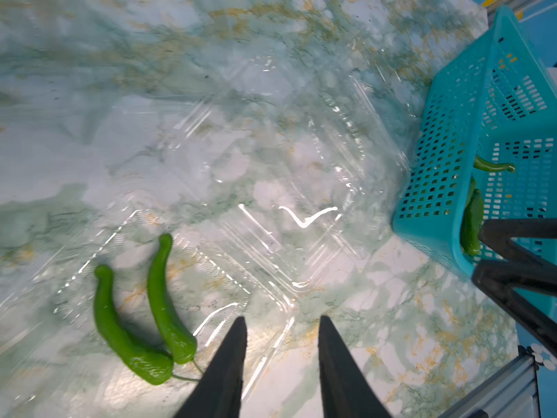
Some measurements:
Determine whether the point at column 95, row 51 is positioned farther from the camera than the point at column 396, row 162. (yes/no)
no
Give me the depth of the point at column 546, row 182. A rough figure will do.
38 cm
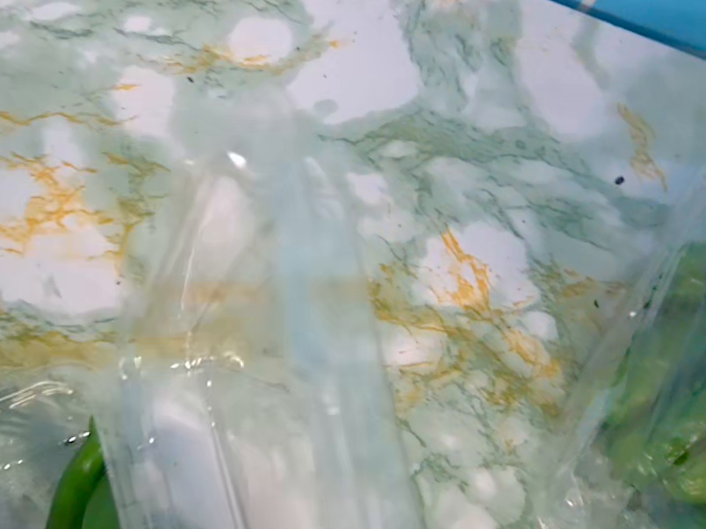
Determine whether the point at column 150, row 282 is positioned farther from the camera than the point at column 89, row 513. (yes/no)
yes
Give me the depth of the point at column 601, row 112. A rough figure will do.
28 cm
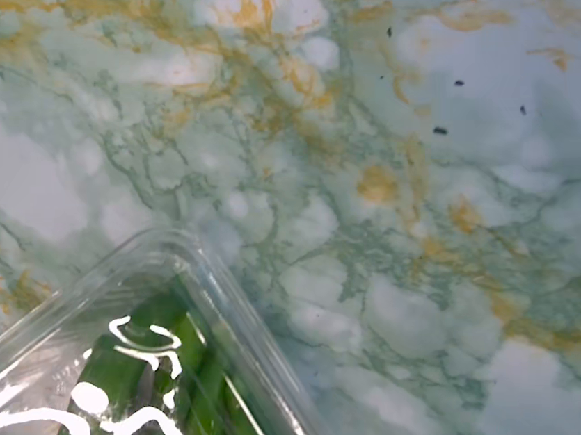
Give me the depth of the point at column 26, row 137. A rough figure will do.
19 cm
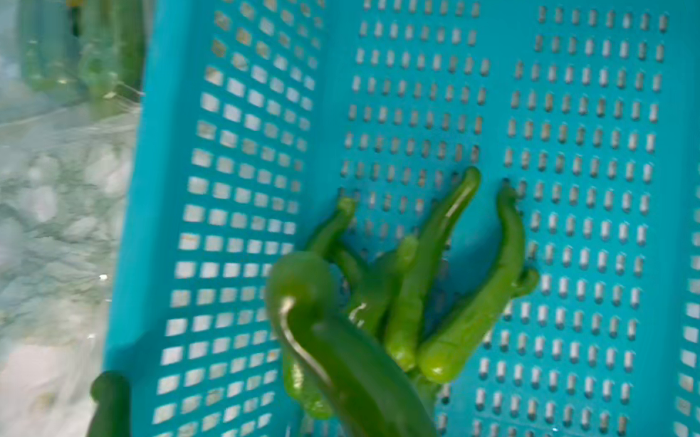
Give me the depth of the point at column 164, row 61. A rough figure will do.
18 cm
